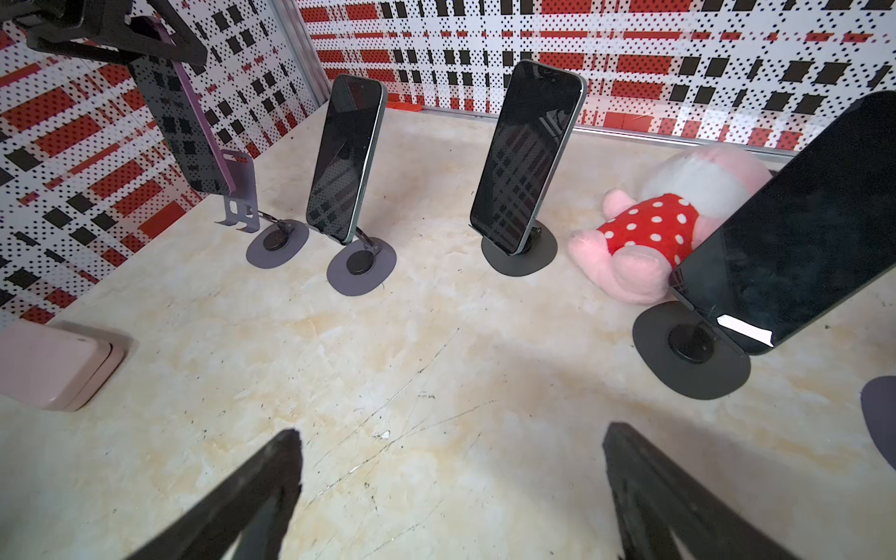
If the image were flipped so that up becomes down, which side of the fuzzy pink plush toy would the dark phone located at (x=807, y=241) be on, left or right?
right
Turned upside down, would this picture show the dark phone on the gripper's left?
yes
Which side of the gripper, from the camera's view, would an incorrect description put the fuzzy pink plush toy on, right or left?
left
